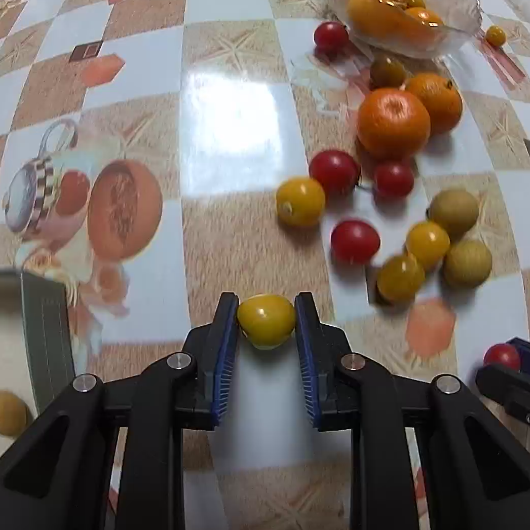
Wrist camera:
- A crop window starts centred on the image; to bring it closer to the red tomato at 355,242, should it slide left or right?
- right
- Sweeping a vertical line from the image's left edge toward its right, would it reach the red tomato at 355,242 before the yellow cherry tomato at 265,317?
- no
